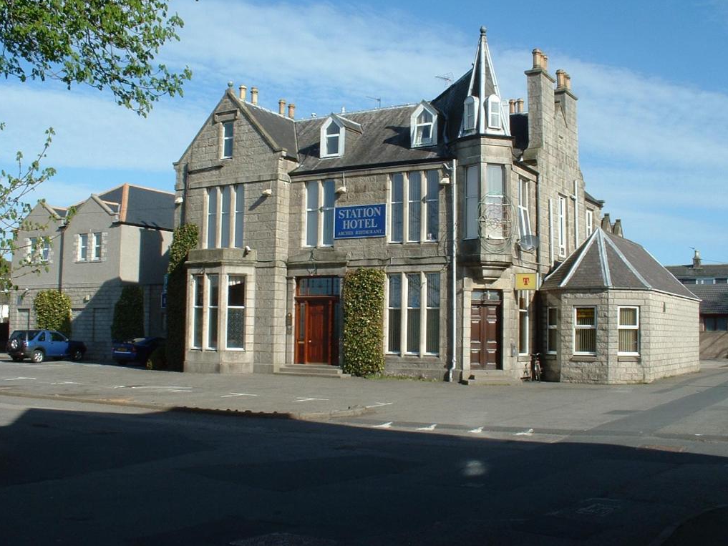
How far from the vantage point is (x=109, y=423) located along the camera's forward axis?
14.9 meters

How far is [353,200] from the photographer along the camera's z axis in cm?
2786

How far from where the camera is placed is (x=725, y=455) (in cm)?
1172

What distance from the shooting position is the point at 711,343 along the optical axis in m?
50.1

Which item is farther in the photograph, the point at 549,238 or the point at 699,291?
the point at 699,291

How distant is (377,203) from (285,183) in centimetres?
390

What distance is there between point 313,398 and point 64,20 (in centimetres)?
1181

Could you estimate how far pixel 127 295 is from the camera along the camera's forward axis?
37703 mm

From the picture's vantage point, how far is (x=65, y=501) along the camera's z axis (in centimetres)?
835

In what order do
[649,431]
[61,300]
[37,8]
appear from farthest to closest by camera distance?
[61,300] > [649,431] > [37,8]

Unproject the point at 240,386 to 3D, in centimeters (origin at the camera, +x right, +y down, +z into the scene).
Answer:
(-376, 343, 2374)

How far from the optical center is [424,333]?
26.2 m

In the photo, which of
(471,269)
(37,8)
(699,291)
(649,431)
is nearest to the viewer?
(37,8)

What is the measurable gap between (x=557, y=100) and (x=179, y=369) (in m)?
18.4

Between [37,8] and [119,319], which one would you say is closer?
[37,8]

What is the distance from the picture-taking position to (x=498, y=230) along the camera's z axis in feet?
83.0

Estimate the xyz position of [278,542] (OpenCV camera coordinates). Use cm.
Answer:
(-73, 229, 665)

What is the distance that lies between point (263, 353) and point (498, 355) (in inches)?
336

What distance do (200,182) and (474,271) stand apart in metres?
11.6

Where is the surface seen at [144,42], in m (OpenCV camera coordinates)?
(-3.34, -3.51, 11.93)

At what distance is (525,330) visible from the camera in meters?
27.1

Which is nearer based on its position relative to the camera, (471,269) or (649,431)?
(649,431)

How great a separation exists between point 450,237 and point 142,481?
1777 centimetres
